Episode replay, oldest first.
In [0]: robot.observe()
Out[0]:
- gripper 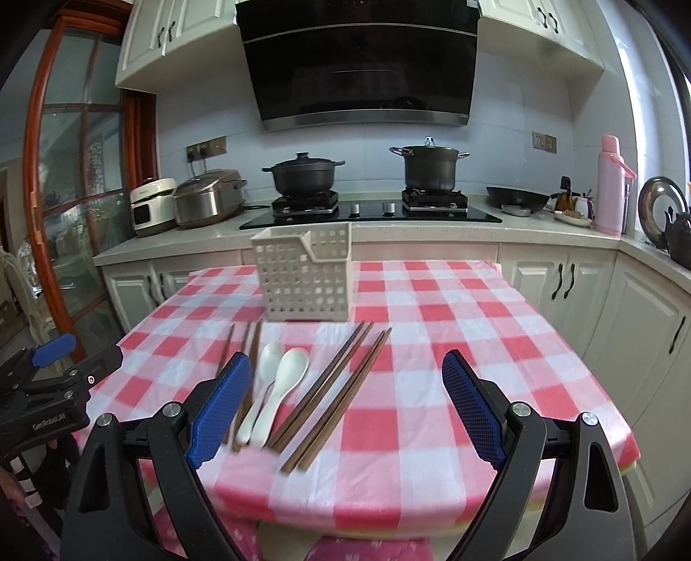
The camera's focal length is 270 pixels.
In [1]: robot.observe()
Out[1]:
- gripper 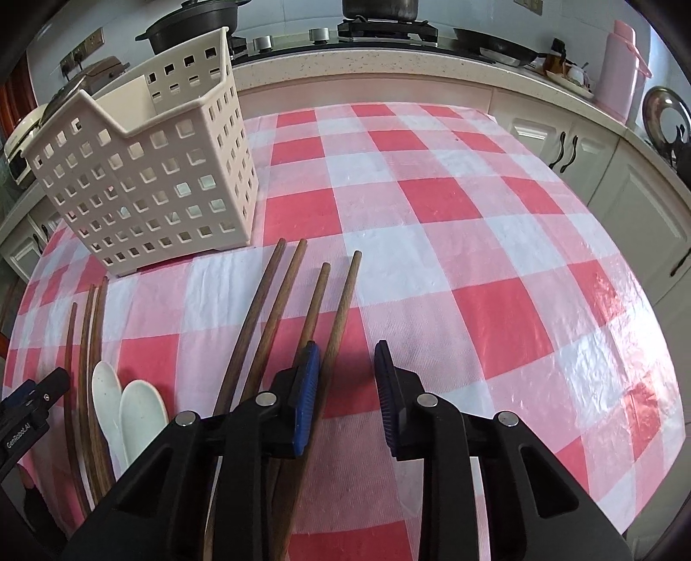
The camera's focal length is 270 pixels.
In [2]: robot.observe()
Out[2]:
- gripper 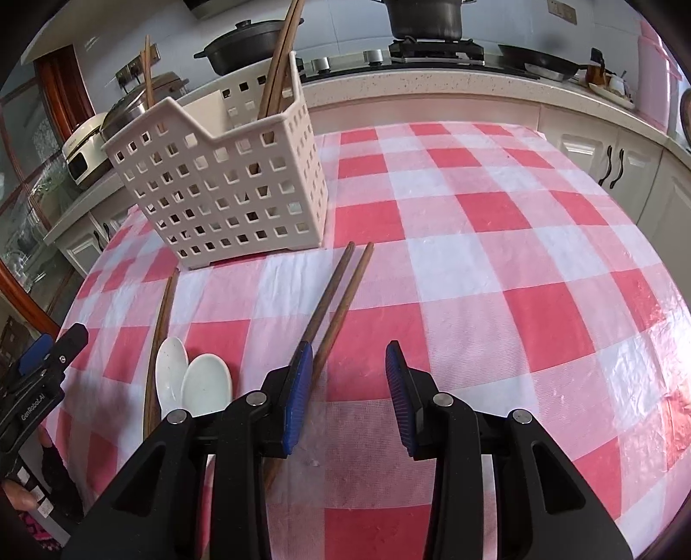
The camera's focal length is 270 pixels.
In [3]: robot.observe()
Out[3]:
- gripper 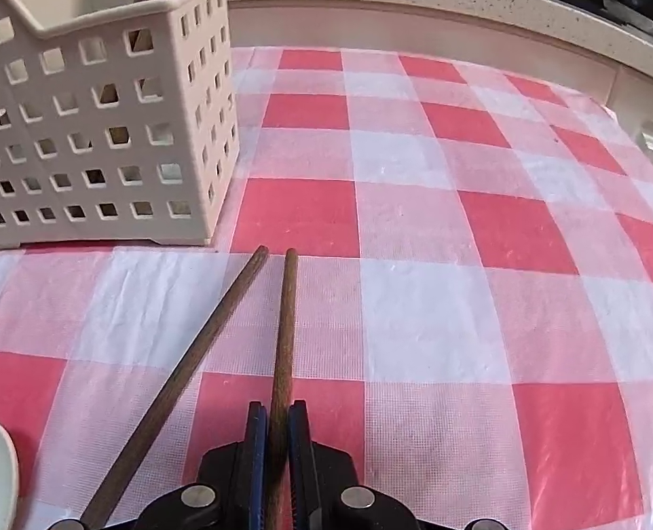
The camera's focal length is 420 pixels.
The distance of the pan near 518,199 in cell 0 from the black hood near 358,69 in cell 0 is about 82.9 centimetres.
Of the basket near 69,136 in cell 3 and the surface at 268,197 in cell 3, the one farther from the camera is the surface at 268,197 in cell 3.
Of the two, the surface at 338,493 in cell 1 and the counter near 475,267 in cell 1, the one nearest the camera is the surface at 338,493 in cell 1.
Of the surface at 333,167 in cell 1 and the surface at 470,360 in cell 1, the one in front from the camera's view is the surface at 470,360 in cell 1.
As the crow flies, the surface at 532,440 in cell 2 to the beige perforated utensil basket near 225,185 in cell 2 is 20.5 centimetres.
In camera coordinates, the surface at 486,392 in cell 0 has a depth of 7.7 centimetres.
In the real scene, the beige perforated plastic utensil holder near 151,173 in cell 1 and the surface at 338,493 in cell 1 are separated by 19.0 centimetres, point to point.
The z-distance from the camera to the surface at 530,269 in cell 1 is 15.8 centimetres.
